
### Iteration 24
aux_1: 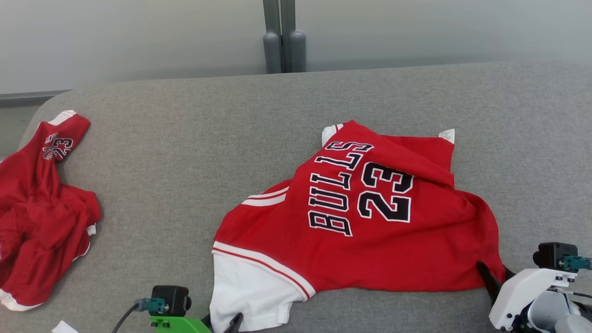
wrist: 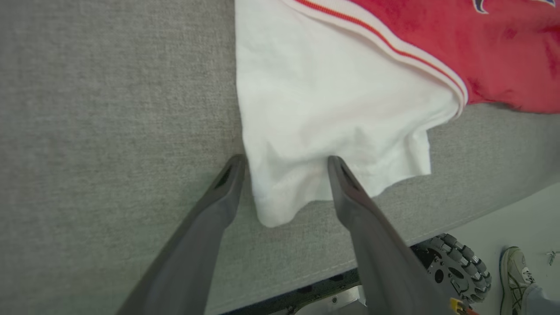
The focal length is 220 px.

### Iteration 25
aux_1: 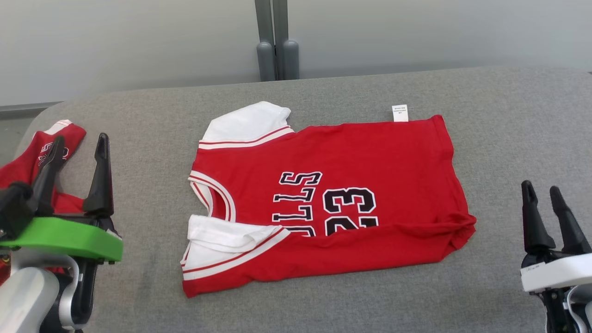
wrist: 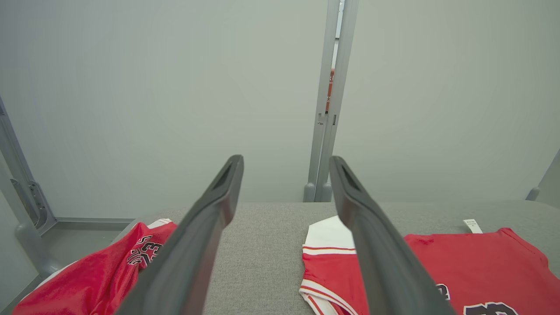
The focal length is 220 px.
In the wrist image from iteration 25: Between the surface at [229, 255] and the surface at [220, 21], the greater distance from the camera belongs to the surface at [220, 21].
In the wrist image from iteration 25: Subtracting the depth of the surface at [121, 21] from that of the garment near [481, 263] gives -22.5 centimetres.
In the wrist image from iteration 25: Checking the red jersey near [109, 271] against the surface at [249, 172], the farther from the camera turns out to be the surface at [249, 172].
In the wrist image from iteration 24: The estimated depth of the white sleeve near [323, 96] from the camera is 11.2 centimetres.
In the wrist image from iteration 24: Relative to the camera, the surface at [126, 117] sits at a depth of 8.6 centimetres.
